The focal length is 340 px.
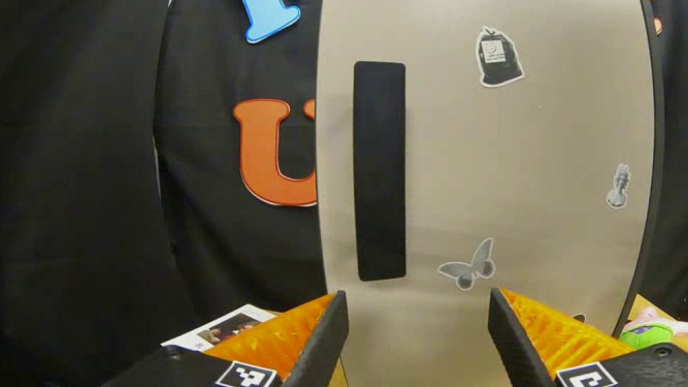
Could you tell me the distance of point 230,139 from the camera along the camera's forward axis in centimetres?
82.0

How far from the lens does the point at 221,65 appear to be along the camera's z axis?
79.8cm

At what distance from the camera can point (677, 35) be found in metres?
0.527

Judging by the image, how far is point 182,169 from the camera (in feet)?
2.787

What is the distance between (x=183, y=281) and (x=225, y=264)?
17.5 cm

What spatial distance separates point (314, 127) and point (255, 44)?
1.022 ft

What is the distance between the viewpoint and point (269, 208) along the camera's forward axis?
0.827 m

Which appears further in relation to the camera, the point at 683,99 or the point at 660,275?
the point at 660,275

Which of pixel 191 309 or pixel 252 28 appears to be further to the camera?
pixel 191 309

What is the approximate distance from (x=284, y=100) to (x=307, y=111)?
0.073m

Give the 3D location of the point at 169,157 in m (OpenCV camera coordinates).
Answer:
(-0.506, -0.094, 0.847)

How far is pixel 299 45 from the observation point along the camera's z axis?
759mm

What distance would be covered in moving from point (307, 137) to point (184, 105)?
38.9 centimetres

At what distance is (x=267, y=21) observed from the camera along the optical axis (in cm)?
76.2

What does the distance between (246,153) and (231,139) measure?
5.8 cm

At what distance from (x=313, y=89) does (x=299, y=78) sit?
0.048 m

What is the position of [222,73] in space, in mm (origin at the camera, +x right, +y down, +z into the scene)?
(-347, -344, 800)

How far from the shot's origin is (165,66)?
80.5cm

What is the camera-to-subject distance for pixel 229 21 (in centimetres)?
77.7

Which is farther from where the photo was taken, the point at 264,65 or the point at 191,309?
the point at 191,309

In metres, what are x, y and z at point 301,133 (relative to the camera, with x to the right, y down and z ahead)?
(-0.106, -0.160, 0.785)
